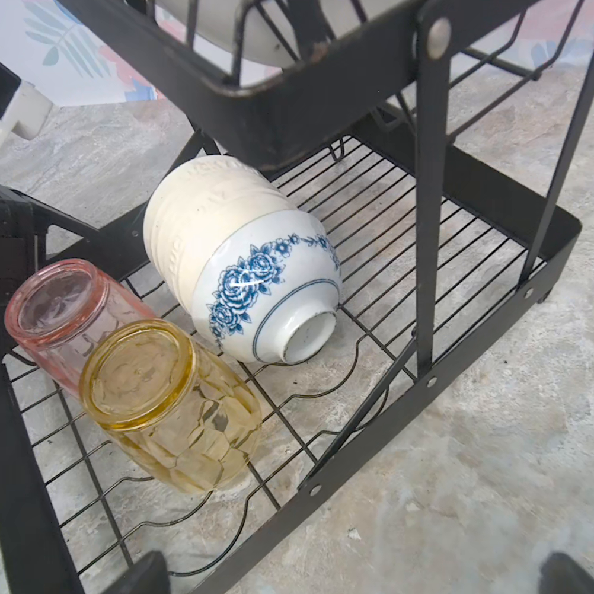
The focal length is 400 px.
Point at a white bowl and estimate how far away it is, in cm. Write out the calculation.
Position in the image: (268, 286)
Opposite edges: (229, 355), (321, 223)
Size in the image = √((321 - 229)² + (355 - 223)²) = 161 px
Physical size ≈ 10.5 cm
Distance = focal length × physical size / size in the image = 400 × 10.5 / 161 = 26.1 cm
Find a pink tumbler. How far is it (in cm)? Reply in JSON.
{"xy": [71, 306], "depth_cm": 23.7}
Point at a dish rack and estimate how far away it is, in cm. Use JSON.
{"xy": [454, 244], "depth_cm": 37.7}
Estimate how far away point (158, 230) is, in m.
0.275
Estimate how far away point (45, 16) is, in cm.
54.5
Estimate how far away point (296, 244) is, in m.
0.258
